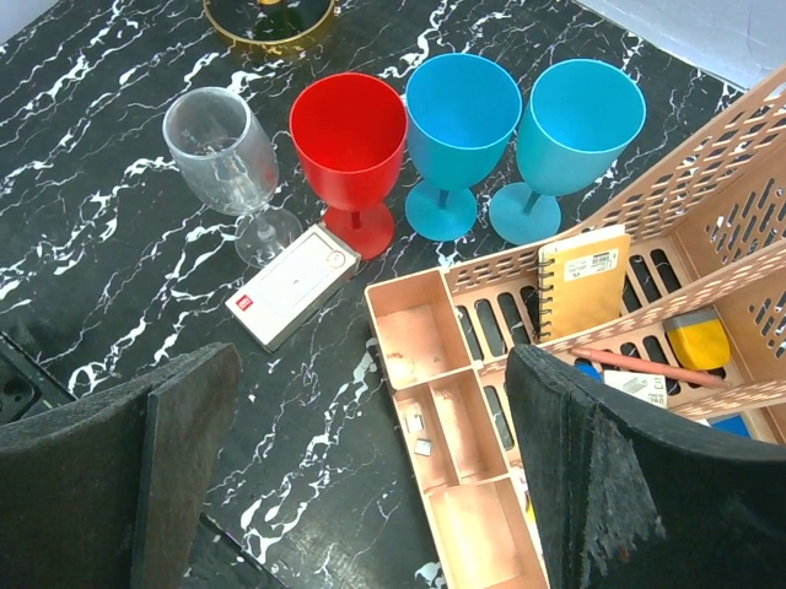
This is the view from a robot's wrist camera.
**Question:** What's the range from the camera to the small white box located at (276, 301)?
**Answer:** About 429 millimetres from the camera.

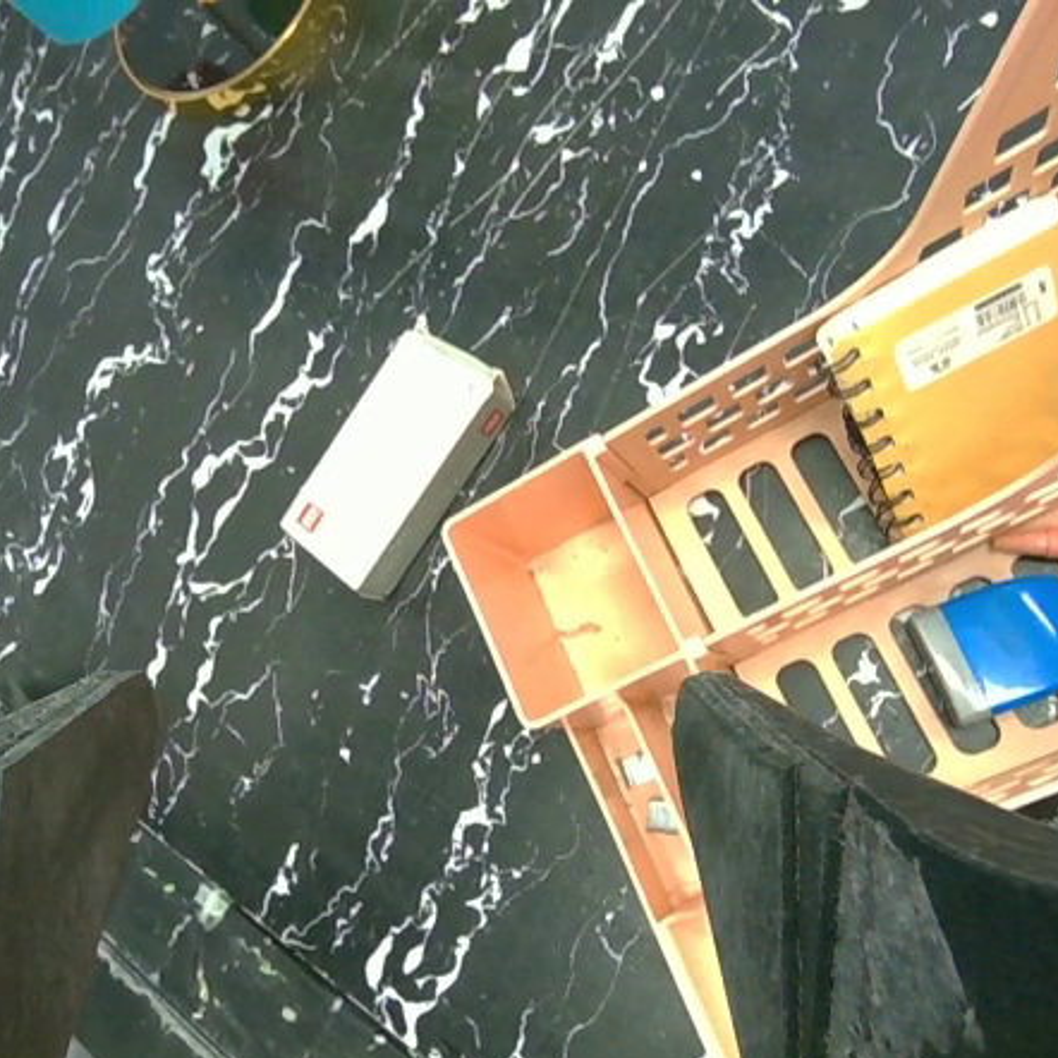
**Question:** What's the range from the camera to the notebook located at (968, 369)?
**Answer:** About 309 millimetres from the camera.

